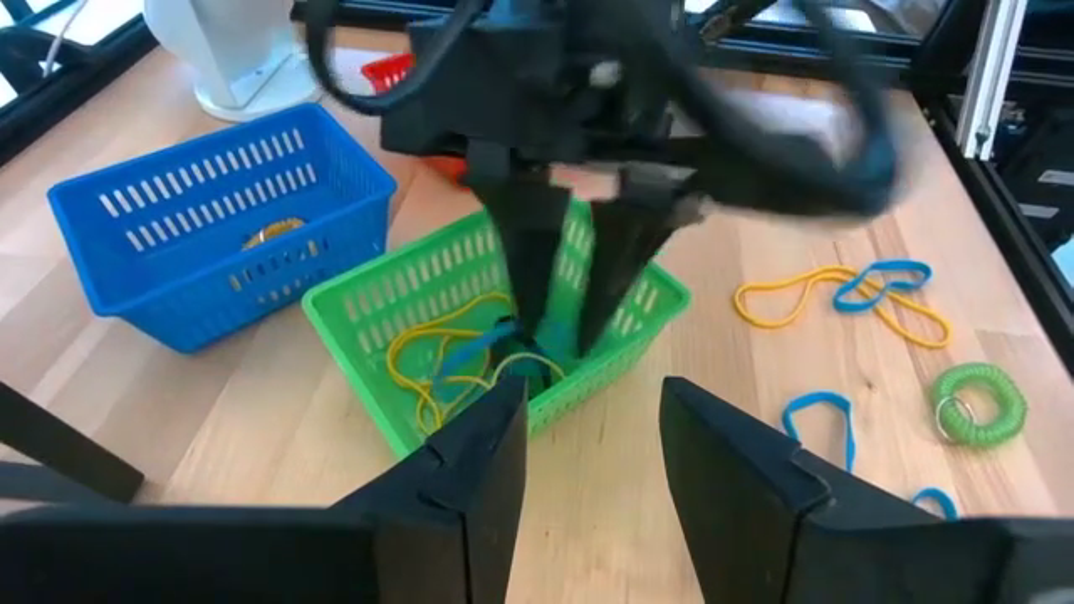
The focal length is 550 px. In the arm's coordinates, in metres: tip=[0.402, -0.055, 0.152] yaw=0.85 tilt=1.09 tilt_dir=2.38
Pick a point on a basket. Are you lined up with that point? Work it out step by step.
Basket: pixel (363, 319)
Going straight down, the gripper lands at: (543, 603)
Gap right in the picture ≈ -0.093 m
Gap up in the picture ≈ 0.121 m
Picture right, in the arm's axes = (cos(yaw), sin(yaw)) = (cos(0.85), sin(0.85)) = (0.660, 0.751)
Picture up, in the arm's axes = (-sin(yaw), cos(yaw)) = (-0.751, 0.660)
Move = gap right × picture right + gap up × picture up = -0.093 × (0.660, 0.751) + 0.121 × (-0.751, 0.660) = (-0.152, 0.010) m
Goal = tip + move = (0.402, -0.055) + (-0.152, 0.010) = (0.250, -0.045) m
Distance to move = √((-0.152)² + 0.010²) = 0.152 m
Lined up (within 0.02 m)? 0.152 ≥ 0.02, so no
